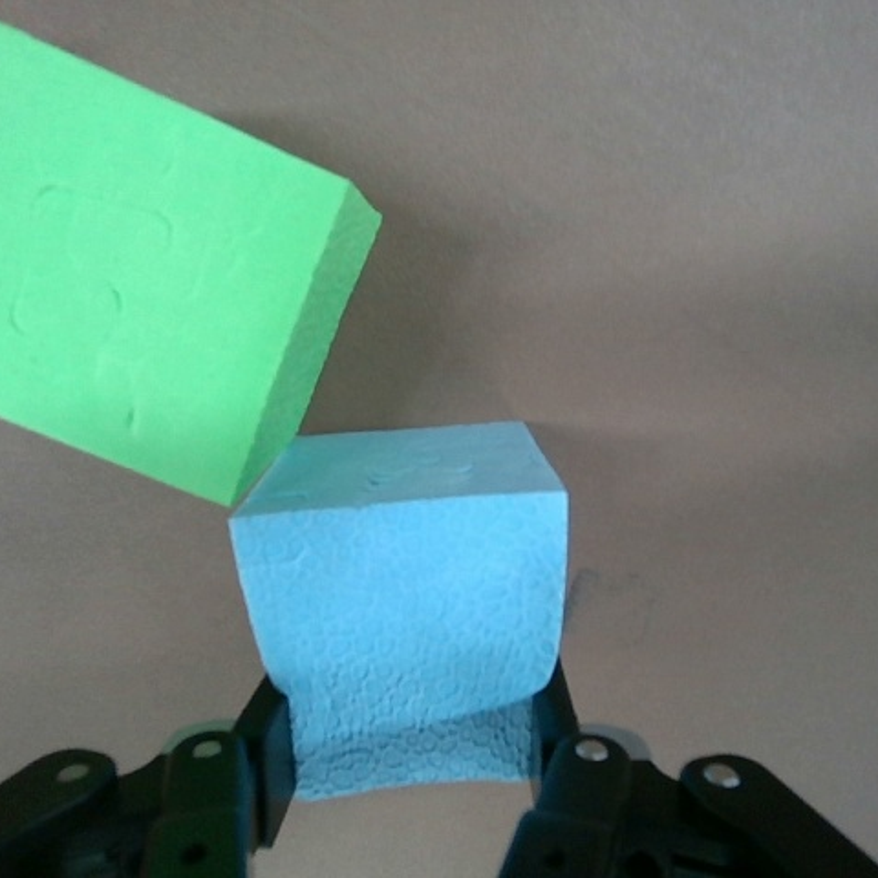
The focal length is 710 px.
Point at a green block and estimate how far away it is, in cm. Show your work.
Pixel: (136, 282)
Endpoints: (57, 438), (189, 108)
Apparent size = √((189 - 57)² + (438 - 108)²) = 355 px
Actual size ≈ 5.8 cm
Distance from the camera = focal length × actual size / apparent size = 710 × 5.8 / 355 = 11.6 cm
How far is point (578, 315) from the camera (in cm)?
17.7
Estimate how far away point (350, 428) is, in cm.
18.3
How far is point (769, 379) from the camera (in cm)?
18.1
